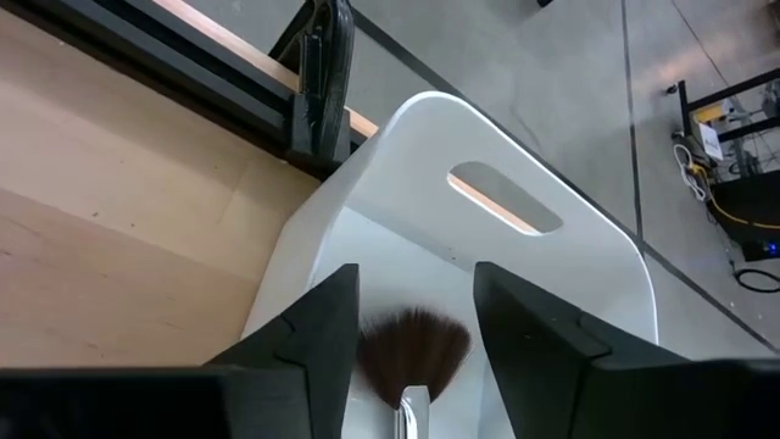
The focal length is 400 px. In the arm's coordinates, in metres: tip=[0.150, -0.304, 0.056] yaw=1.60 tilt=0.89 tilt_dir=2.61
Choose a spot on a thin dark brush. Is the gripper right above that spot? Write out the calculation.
Thin dark brush: at (416, 342)
Going straight down, the gripper lands at: (322, 310)
Gap right in the image ≈ 0.037 m
Gap up in the image ≈ -0.012 m
Image right, in the arm's axes = (cos(yaw), sin(yaw)) = (cos(1.60), sin(1.60)) = (-0.029, 1.000)
Image up, in the arm's axes = (-sin(yaw), cos(yaw)) = (-1.000, -0.029)
Move = gap right · image right + gap up · image up = 0.037 · (-0.029, 1.000) + (-0.012) · (-1.000, -0.029) = (0.011, 0.037) m
Target = tip + move = (0.150, -0.304) + (0.011, 0.037) = (0.161, -0.267) m
Length of the move = √(0.011² + 0.037²) = 0.039 m
Lined up (within 0.02 m)? 0.039 ≥ 0.02, so no
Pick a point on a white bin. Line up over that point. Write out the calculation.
White bin: at (388, 218)
Going straight down, the gripper lands at: (322, 310)
Gap right in the image ≈ 0.025 m
Gap up in the image ≈ 0.042 m
Image right, in the arm's axes = (cos(yaw), sin(yaw)) = (cos(1.60), sin(1.60)) = (-0.029, 1.000)
Image up, in the arm's axes = (-sin(yaw), cos(yaw)) = (-1.000, -0.029)
Move = gap right · image right + gap up · image up = 0.025 · (-0.029, 1.000) + 0.042 · (-1.000, -0.029) = (-0.043, 0.024) m
Target = tip + move = (0.150, -0.304) + (-0.043, 0.024) = (0.107, -0.280) m
Length of the move = √((-0.043)² + 0.024²) = 0.049 m
Lined up before moving (within 0.02 m)? 0.049 ≥ 0.02, so no
